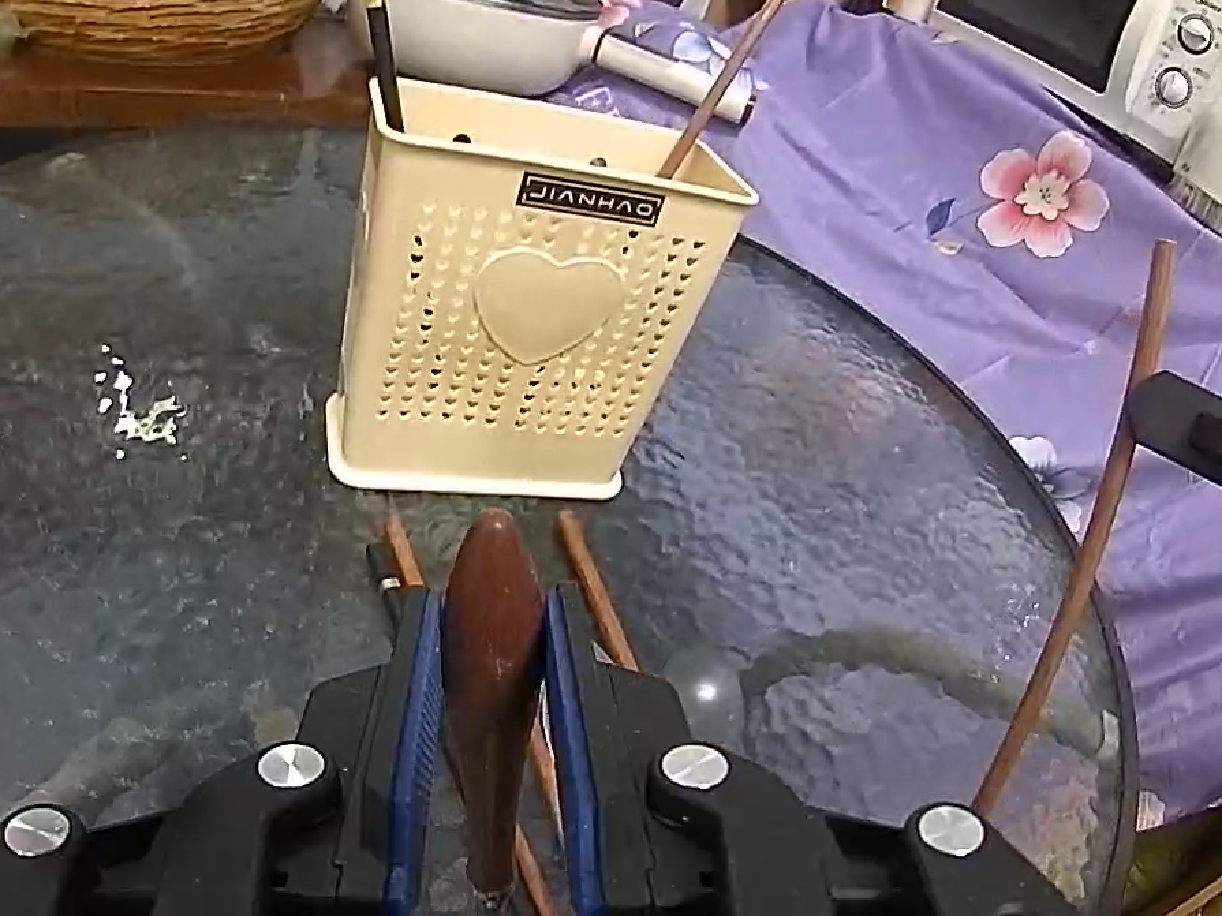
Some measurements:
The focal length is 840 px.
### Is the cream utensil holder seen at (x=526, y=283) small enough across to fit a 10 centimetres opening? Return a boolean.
False

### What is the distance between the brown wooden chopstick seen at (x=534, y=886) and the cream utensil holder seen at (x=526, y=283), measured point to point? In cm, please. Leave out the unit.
20.3

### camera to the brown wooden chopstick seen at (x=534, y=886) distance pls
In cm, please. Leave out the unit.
21.2

